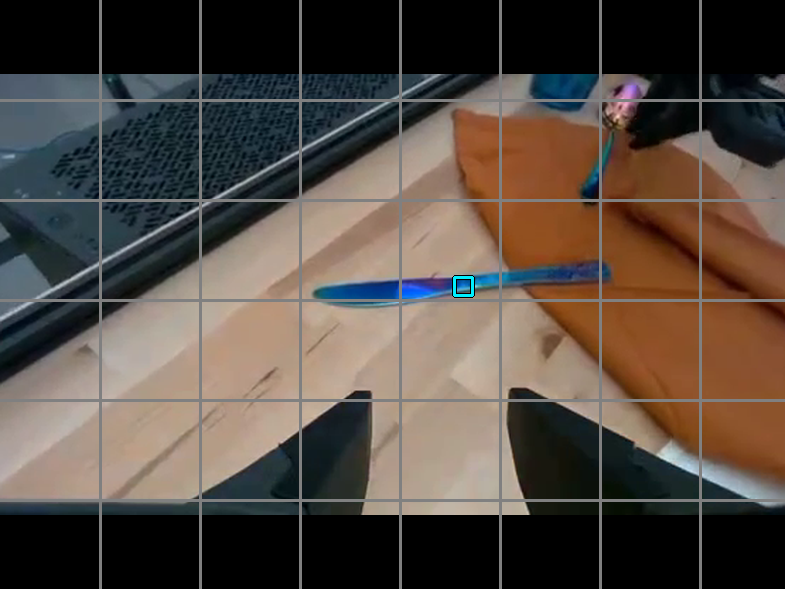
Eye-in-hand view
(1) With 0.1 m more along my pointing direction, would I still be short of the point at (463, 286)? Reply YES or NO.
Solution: YES.
